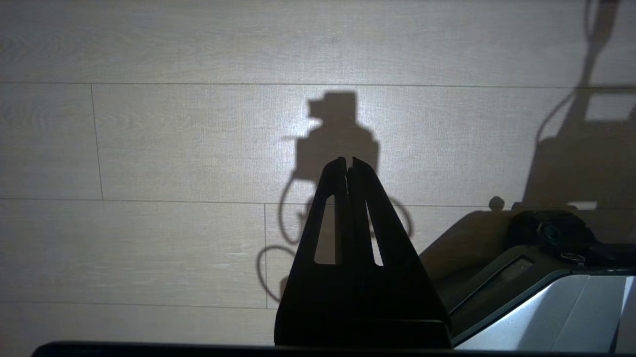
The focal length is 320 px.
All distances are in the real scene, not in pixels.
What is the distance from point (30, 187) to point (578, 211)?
3.115 ft

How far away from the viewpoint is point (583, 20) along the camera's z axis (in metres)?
0.491

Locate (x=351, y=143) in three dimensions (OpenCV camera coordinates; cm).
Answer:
(5.4, -6.6, 53.4)

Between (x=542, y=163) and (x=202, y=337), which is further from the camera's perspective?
(x=202, y=337)

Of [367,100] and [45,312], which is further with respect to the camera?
[45,312]

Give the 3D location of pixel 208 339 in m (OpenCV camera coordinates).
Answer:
(-0.207, 0.296, 0.606)

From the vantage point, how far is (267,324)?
594 mm

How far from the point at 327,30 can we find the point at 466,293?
42.2 cm

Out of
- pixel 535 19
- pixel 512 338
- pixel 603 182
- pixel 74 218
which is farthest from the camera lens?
pixel 74 218

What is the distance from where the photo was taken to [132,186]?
0.557 meters

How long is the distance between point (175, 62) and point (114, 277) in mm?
404

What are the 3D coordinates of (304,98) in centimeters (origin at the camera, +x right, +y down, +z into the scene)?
(-2.3, -13.8, 52.4)

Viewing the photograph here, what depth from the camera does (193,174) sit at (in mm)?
550

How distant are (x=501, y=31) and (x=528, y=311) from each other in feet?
1.355

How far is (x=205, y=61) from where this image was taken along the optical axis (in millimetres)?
517

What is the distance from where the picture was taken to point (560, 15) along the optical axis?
491mm

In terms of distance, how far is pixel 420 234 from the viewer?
0.556 metres

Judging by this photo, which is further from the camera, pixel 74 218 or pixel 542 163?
pixel 74 218

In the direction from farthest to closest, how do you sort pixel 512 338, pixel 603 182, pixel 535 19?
1. pixel 603 182
2. pixel 535 19
3. pixel 512 338

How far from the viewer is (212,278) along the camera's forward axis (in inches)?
22.92

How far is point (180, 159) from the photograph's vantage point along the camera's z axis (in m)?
0.546

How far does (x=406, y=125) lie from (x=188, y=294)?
48.9 cm

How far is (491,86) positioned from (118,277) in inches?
28.59
